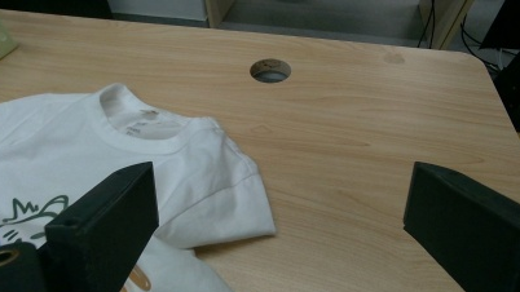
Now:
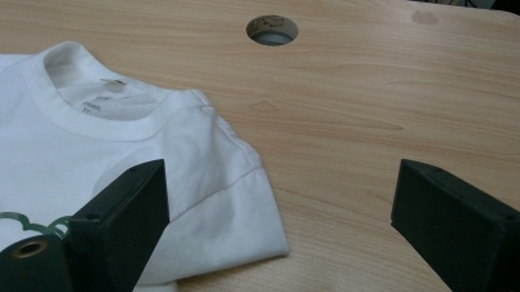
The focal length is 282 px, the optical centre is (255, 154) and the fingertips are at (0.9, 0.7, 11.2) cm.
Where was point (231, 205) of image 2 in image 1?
[234, 198]
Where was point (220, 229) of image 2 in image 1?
[226, 213]
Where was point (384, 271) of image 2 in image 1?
[347, 247]
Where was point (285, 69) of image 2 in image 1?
[279, 100]
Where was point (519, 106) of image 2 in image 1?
[464, 127]
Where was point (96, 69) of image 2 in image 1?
[135, 103]
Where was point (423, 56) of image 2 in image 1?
[390, 89]
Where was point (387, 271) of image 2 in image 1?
[349, 248]
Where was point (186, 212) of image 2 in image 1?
[203, 200]
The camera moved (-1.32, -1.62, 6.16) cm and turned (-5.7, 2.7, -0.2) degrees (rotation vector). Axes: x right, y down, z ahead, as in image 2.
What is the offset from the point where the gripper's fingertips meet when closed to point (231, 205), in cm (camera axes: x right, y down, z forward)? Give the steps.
Same point in image 1: (234, 198)
Lens distortion: small
Without the rotation = (234, 198) rotated by (5.7, -2.7, 0.2) degrees = (221, 170)
Disparity in y = 170 - 205 = -35 px
Pixels from centre = 170 - 154 = 16 px
Depth = (focal length * move down - pixels from centre * move ahead) / disparity = (282 * (-1.62) - 16 * 6.16) / (-35) = (-456.84 - 98.56) / (-35) = -555.4 / (-35) = 15.9 cm
Right of the camera = (x - centre x) * depth / focal length = (231 - 255) * 15.9 / 282 = -1.4 cm
Down from the camera = (y - centre y) * depth / focal length = (205 - 154) * 15.9 / 282 = 2.9 cm
Offset = (right, down, depth) - fingertips = (-1.4, 2.9, 15.9) - (0.9, 0.7, 11.2) = (-2.3, 2.2, 4.7) cm
Is that point where the fingertips would close? no
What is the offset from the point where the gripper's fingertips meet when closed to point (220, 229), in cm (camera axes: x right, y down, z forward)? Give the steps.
Same point in image 1: (226, 213)
Lens distortion: small
Without the rotation = (226, 213) rotated by (5.7, -2.7, 0.2) degrees = (213, 184)
Disparity in y = 184 - 229 = -45 px
Pixels from centre = 184 - 154 = 30 px
Depth = (focal length * move down - pixels from centre * move ahead) / disparity = (282 * (-1.62) - 30 * 6.16) / (-45) = (-456.84 - 184.8) / (-45) = -641.64 / (-45) = 14.3 cm
Right of the camera = (x - centre x) * depth / focal length = (220 - 255) * 14.3 / 282 = -1.8 cm
Down from the camera = (y - centre y) * depth / focal length = (229 - 154) * 14.3 / 282 = 3.8 cm
Offset = (right, down, depth) - fingertips = (-1.8, 3.8, 14.3) - (0.9, 0.7, 11.2) = (-2.7, 3.1, 3.1) cm
Is that point where the fingertips would close? no
